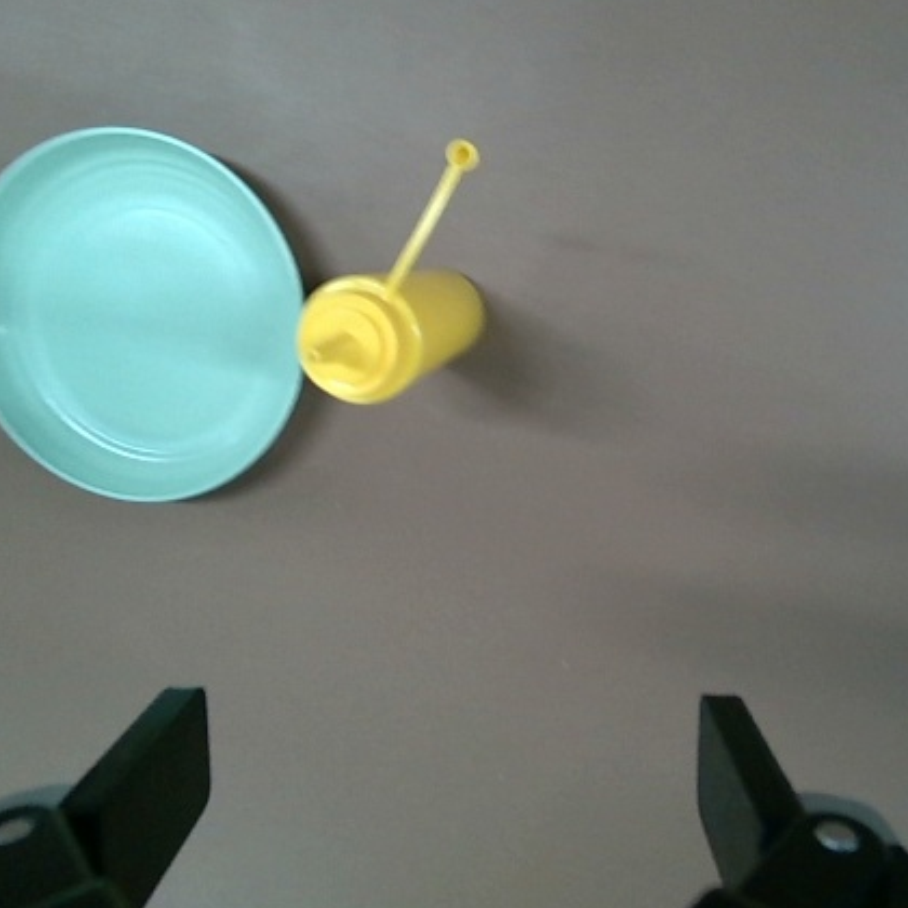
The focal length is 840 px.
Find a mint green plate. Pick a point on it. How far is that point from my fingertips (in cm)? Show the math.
Where the fingertips would meet: pixel (460, 712), depth ≈ 16.4 cm
Mint green plate: pixel (128, 295), depth ≈ 46.1 cm
Ahead = object depth - fingertip depth = 46.1 - 16.4 = 29.7 cm
Right of the fingertips ≈ -20.3 cm
Down from the fingertips ≈ -12.2 cm
Straight-line distance = √(ahead² + right² + down²) = √(29.7² + (-20.3)² + (-12.2)²) = 38.0 cm
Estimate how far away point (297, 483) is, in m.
0.475
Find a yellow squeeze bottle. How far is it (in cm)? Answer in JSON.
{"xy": [372, 329], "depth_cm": 30.2}
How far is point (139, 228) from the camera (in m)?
0.454
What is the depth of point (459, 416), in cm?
45.4
